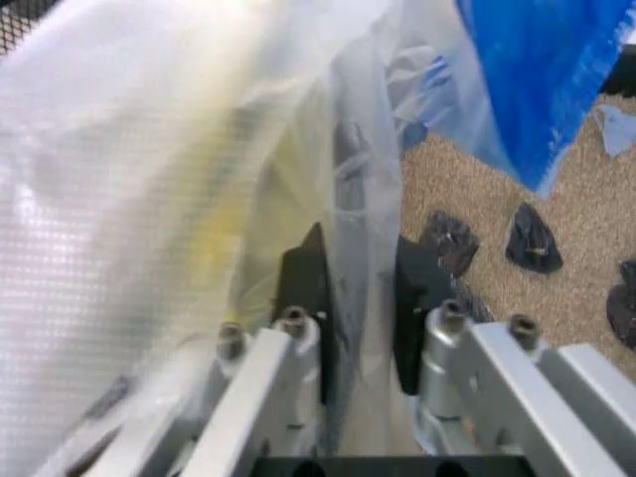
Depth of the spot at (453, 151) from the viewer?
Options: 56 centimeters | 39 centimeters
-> 39 centimeters
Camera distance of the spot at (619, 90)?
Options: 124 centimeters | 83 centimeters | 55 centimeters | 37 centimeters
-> 37 centimeters
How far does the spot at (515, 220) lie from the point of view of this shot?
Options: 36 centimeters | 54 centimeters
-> 36 centimeters
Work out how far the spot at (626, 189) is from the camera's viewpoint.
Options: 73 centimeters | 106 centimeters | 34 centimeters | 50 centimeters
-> 34 centimeters
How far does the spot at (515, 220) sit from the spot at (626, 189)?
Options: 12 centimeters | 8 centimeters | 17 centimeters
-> 12 centimeters
